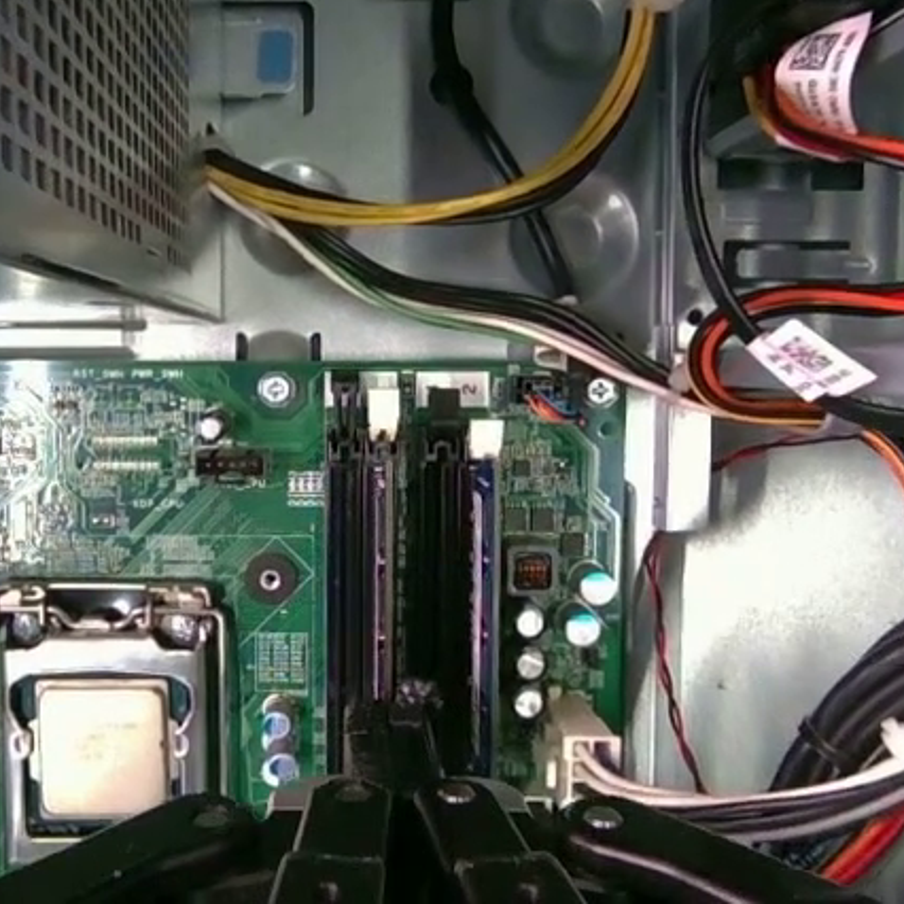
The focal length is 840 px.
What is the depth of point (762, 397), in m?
0.169
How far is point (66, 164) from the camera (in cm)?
8.8
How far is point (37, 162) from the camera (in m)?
0.079
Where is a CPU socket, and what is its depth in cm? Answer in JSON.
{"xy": [113, 665], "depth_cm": 18.7}
